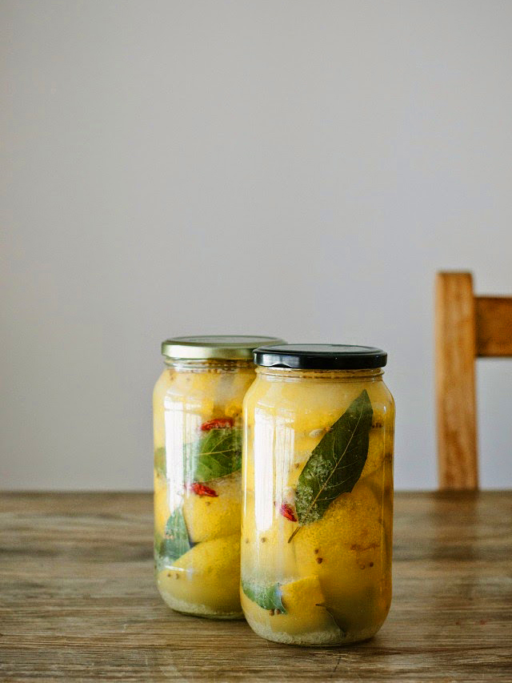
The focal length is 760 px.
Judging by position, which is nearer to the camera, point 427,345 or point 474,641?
point 474,641

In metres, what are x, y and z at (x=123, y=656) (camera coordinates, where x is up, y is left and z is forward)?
(-0.21, 0.09, 0.50)

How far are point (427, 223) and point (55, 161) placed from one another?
0.96 m

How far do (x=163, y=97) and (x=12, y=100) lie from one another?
381 mm

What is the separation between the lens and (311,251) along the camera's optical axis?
1.92 m

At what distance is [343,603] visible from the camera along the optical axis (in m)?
0.50

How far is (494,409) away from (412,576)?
1389 millimetres

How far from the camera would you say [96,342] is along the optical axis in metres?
1.94

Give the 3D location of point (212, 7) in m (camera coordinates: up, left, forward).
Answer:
(0.83, 0.11, 1.87)

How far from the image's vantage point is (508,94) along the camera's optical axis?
1.91 metres

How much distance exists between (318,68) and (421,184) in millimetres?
390

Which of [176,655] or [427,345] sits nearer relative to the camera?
[176,655]

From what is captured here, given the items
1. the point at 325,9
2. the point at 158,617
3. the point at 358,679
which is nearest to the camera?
the point at 358,679

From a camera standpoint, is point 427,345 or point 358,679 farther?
point 427,345

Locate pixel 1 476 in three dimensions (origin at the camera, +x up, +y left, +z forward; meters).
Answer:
(-0.35, 0.66, 1.96)

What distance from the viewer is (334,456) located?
49 centimetres

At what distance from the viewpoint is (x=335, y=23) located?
74.2 inches

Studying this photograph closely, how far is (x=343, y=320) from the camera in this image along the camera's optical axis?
1.93 m

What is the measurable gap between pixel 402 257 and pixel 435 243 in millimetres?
94

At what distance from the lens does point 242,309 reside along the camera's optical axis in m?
1.93

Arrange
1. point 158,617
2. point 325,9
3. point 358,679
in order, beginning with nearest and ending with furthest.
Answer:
point 358,679
point 158,617
point 325,9

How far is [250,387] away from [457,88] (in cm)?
161

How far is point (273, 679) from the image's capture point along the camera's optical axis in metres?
0.46
